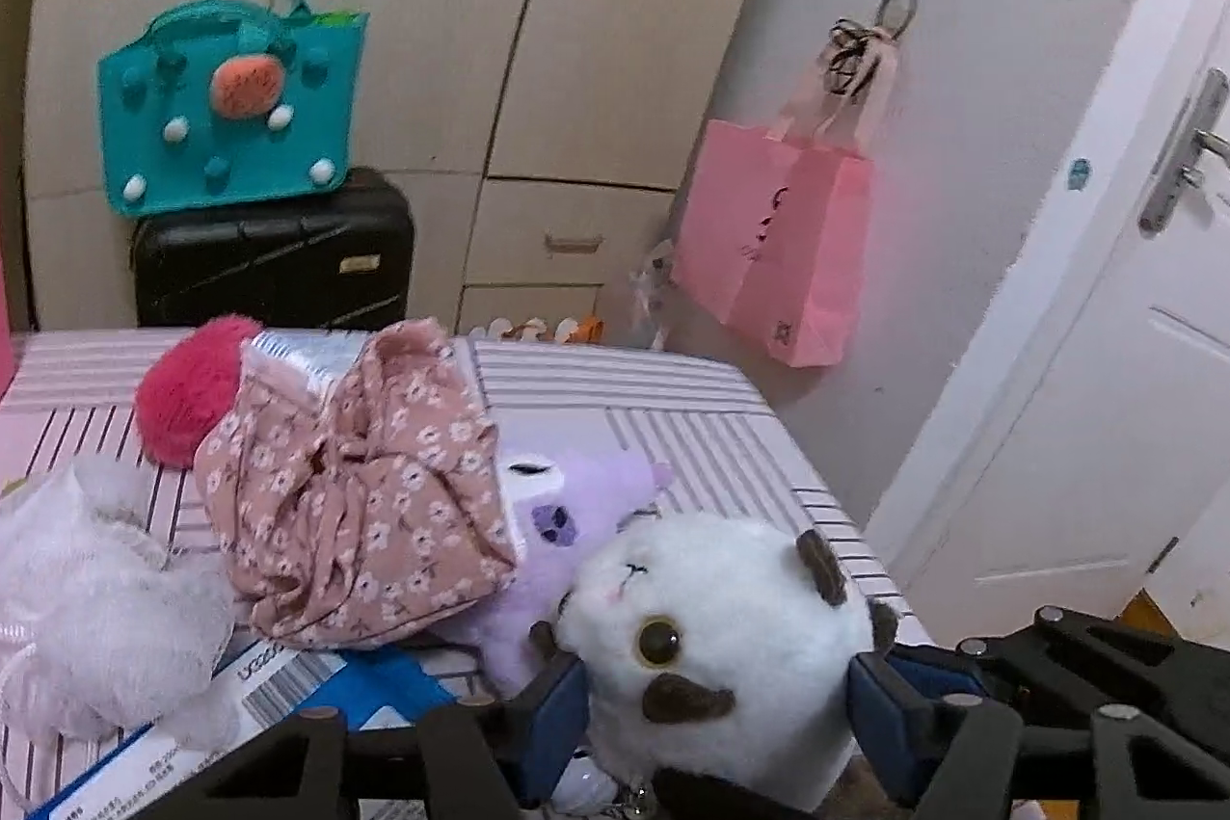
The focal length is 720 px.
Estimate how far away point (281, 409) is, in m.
0.16
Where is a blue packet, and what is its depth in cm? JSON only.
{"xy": [380, 689], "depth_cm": 15.9}
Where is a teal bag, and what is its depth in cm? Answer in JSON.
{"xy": [230, 102], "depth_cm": 51.3}
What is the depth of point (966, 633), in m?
1.19
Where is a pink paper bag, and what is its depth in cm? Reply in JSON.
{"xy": [777, 215], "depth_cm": 83.7}
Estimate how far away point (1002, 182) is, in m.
0.64
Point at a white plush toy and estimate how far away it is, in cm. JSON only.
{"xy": [717, 637], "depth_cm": 14.3}
